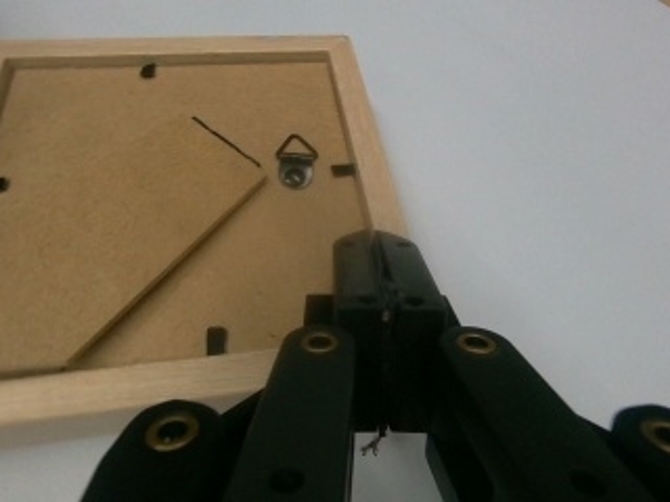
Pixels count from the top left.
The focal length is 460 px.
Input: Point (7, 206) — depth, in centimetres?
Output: 9.5
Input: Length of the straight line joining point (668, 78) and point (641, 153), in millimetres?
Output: 62
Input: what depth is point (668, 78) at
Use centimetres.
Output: 22.2
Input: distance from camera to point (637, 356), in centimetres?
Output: 14.3
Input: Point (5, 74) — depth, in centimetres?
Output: 13.2
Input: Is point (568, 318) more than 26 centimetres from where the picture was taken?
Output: no
